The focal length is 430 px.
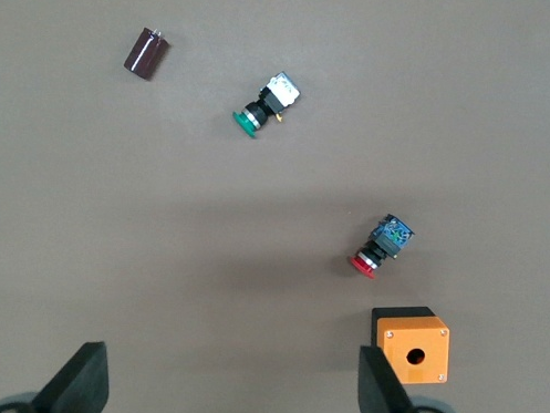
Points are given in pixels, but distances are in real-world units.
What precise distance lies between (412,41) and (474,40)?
74mm

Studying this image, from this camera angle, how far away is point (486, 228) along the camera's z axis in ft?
1.804

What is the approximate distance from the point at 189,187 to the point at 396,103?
0.273 m

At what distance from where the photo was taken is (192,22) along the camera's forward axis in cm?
49.7

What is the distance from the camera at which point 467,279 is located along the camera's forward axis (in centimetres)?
56.2

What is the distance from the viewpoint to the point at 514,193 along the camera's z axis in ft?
1.778

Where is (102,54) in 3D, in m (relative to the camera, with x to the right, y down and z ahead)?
(-0.206, -0.181, 0.501)

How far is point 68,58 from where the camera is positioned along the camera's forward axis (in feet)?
1.645

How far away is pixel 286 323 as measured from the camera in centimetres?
56.9

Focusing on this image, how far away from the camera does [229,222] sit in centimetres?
54.2

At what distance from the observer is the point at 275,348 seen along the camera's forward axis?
22.65 inches

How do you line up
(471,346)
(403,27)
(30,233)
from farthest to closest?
(471,346)
(30,233)
(403,27)

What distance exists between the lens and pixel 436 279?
56.2cm

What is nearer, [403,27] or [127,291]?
[403,27]

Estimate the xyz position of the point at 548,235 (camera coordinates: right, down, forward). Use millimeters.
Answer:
(350, 37, 553)

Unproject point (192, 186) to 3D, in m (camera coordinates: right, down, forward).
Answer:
(-0.104, -0.025, 0.533)

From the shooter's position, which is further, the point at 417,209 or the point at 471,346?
the point at 471,346

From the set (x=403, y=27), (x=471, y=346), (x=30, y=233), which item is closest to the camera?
(x=403, y=27)

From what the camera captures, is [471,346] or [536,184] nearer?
[536,184]

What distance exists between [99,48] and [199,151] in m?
0.170

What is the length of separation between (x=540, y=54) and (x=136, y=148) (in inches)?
19.71

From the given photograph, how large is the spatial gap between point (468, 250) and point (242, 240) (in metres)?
0.290

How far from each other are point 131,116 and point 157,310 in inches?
9.91
